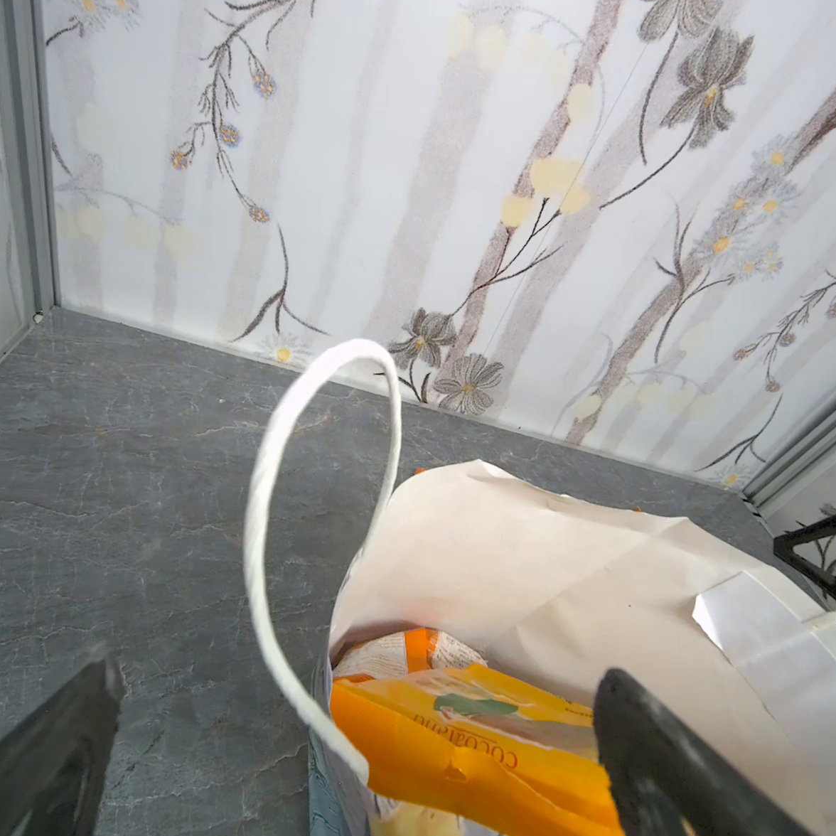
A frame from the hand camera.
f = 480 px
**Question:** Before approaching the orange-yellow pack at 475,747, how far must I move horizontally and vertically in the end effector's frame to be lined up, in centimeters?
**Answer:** right 4 centimetres, then down 9 centimetres

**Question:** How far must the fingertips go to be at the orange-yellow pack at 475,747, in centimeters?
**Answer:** 11 centimetres

